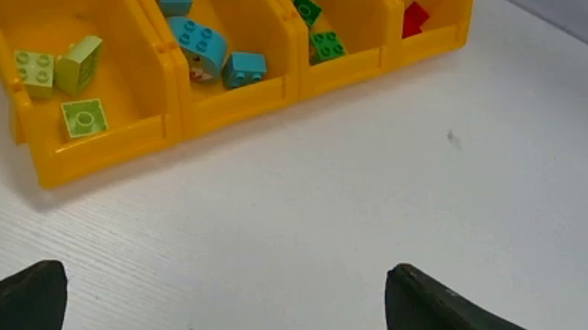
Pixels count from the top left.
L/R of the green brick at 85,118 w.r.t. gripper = left
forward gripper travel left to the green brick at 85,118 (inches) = 10.3
